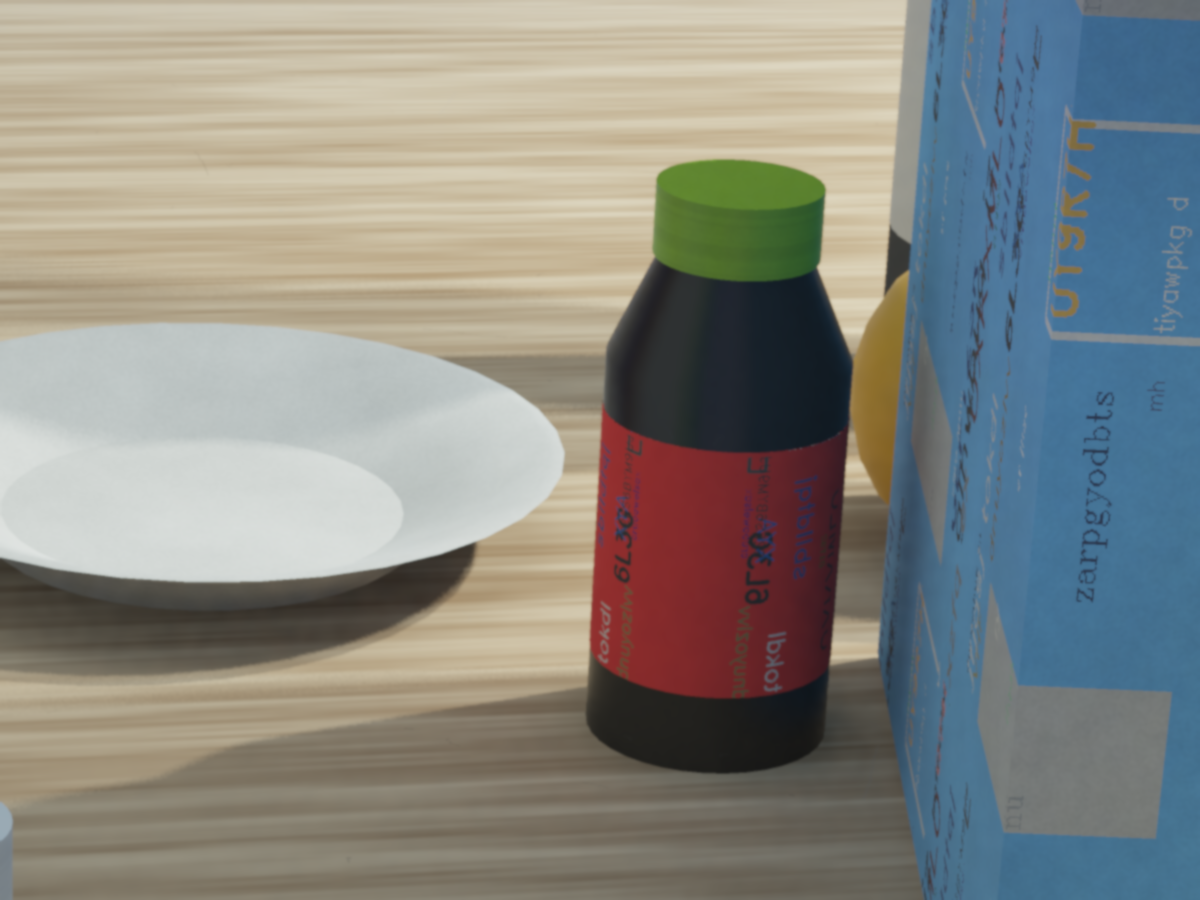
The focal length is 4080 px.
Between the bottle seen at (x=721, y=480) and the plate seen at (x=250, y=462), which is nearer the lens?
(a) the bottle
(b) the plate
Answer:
a
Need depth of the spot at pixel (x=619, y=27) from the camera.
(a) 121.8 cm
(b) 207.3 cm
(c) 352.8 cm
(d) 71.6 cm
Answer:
a
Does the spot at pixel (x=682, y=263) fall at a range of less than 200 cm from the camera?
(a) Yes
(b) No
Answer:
a
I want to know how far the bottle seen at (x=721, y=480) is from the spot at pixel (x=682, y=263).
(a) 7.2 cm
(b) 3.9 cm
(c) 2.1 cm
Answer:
b
